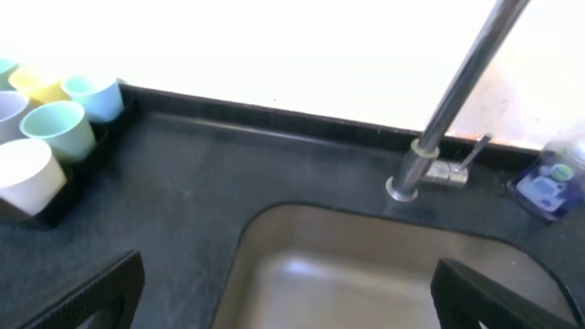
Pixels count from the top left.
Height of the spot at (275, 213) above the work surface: 0 centimeters
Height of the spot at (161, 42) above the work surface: 13 centimeters
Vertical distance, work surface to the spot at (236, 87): 7 centimeters
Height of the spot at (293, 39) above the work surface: 16 centimeters
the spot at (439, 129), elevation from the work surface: 14 centimeters
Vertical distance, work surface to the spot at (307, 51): 15 centimeters
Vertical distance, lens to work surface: 36 centimeters
